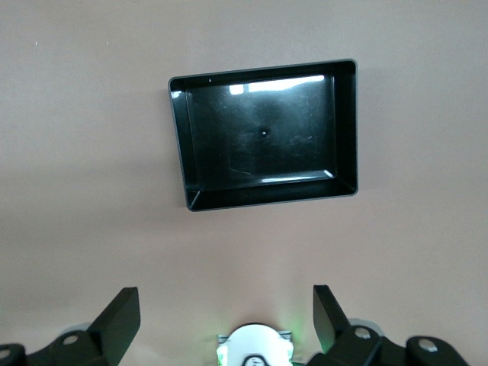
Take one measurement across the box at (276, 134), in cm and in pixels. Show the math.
Actual size ~ 33.3 cm
Edges: (178, 145), (356, 126)
Size in pixels = sqrt((356 - 178)**2 + (145 - 126)**2) = 179 px
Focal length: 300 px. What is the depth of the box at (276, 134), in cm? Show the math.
Distance from the camera = focal length * actual size / size in pixels = 300 * 33.3 / 179 = 55.8 cm
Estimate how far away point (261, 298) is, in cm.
71.4
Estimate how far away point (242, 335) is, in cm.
71.4
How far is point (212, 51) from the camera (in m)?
0.571
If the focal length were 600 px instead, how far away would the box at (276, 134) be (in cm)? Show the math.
Distance from the camera = focal length * actual size / size in pixels = 600 * 33.3 / 179 = 111.6 cm
